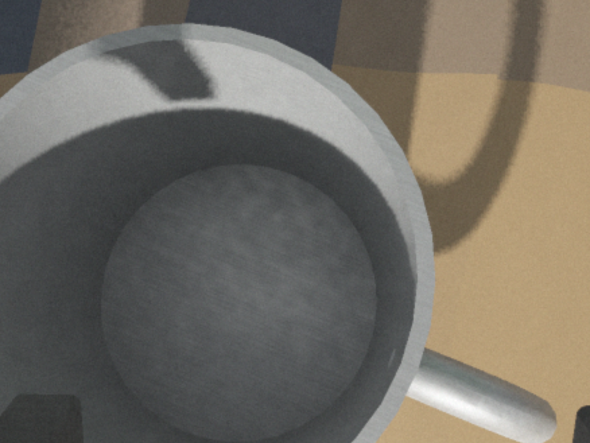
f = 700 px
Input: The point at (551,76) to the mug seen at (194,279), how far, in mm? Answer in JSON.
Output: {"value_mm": 129}
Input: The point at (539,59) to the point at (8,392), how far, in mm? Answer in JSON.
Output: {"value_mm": 181}
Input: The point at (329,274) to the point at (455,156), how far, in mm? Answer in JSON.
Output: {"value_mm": 55}
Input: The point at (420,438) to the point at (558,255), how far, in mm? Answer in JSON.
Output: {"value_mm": 70}
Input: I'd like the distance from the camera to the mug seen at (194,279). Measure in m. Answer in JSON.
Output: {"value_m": 0.212}
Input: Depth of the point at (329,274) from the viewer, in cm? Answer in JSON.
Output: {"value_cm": 21.0}
